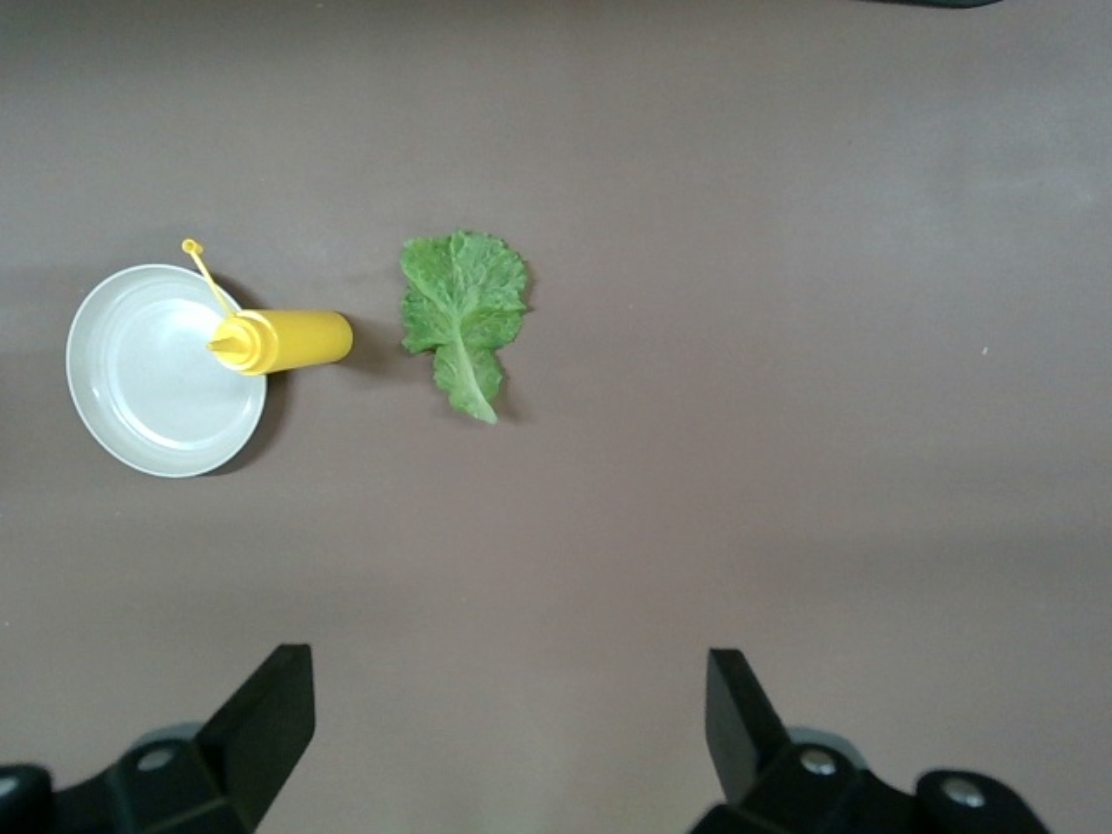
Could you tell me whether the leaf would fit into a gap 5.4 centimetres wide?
No

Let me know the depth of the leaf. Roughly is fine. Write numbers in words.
Fifty-eight centimetres

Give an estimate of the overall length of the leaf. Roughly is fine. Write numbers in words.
Sixteen centimetres

